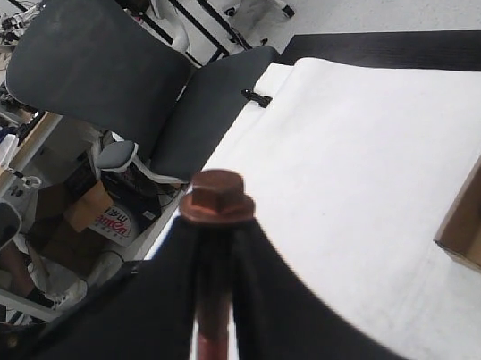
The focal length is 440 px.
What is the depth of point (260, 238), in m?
0.100
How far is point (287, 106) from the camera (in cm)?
67.5
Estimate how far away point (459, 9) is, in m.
1.548
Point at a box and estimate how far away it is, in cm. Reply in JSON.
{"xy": [470, 237], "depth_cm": 39.1}
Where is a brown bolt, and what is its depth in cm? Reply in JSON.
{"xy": [215, 201], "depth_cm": 10.7}
